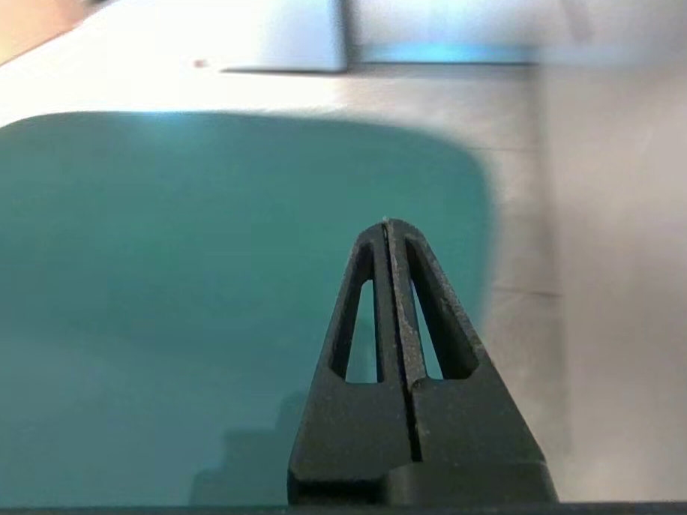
The depth at point x=444, y=187 is 289mm.
Of the teal seat at pixel x=130, y=282 and point x=123, y=211, the camera is farther from point x=123, y=211.
Comparing point x=563, y=375 and point x=668, y=223, the more distant object is point x=563, y=375.
The range from the camera to point x=265, y=160 is 325mm.
